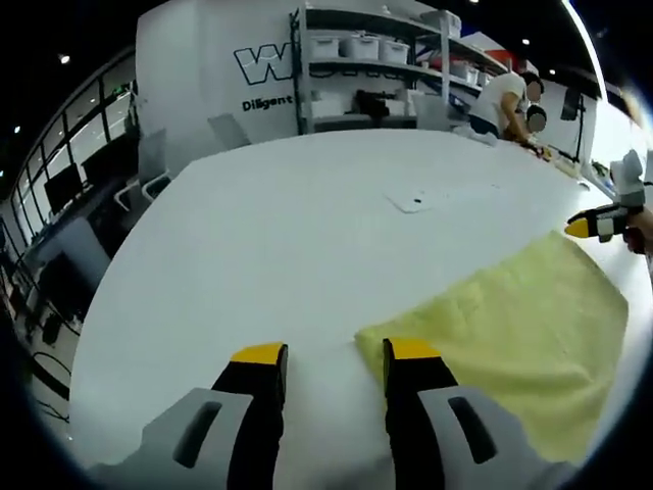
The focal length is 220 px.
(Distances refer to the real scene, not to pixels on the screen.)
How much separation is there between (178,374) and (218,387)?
0.095m

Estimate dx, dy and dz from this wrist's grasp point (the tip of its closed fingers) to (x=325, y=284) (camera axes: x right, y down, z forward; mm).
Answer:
(-2, -18, 52)

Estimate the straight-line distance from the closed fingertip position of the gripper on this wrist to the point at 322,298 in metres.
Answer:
0.042

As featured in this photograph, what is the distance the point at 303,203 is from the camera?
0.287 meters

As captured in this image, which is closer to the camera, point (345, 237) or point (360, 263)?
point (360, 263)

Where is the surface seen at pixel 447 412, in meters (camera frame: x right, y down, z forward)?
(0.038, 0.055, 0.047)

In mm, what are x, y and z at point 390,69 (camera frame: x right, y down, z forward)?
(646, -1923, 1744)

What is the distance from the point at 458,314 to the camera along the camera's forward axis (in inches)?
5.33

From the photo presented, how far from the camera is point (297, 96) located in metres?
1.902

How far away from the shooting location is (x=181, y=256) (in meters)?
0.215

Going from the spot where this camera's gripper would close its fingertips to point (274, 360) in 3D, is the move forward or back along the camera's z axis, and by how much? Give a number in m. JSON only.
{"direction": "back", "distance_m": 0.039}

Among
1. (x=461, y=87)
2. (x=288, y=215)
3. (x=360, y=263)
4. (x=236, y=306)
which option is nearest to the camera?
(x=236, y=306)

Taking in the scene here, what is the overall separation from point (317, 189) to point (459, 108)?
3.542 m

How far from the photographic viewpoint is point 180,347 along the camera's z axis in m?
0.126

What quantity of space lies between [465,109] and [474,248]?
12.022ft

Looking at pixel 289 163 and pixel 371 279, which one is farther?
pixel 289 163

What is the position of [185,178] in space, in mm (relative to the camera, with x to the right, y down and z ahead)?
(-406, -184, 480)

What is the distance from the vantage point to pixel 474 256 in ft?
0.613

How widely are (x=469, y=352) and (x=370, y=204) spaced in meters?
0.210

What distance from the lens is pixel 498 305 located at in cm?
13.5

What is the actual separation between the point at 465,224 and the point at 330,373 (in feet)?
0.747

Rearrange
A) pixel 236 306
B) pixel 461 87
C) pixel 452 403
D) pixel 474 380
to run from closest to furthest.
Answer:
pixel 452 403, pixel 474 380, pixel 236 306, pixel 461 87

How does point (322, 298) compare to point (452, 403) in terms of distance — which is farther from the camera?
point (322, 298)

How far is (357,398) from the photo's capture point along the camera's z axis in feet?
0.339

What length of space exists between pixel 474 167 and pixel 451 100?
3.109 meters

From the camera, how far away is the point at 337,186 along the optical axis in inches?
12.77

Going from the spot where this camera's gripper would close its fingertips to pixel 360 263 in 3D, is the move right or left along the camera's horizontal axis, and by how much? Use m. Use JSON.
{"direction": "right", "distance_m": 0.028}
